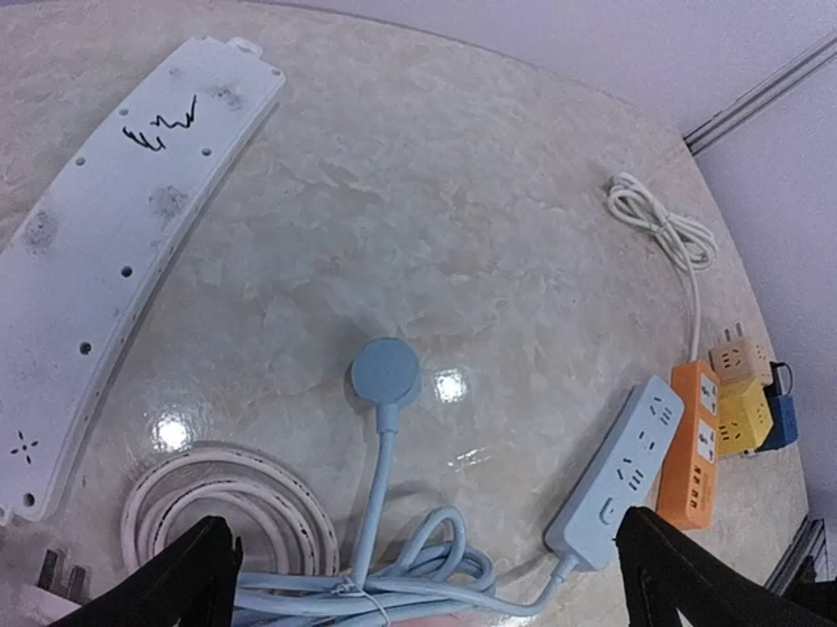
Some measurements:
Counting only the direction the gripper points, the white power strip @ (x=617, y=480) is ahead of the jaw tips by 14.4 cm.
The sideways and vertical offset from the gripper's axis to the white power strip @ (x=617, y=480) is 13.7 cm to the right and 14.2 cm down.
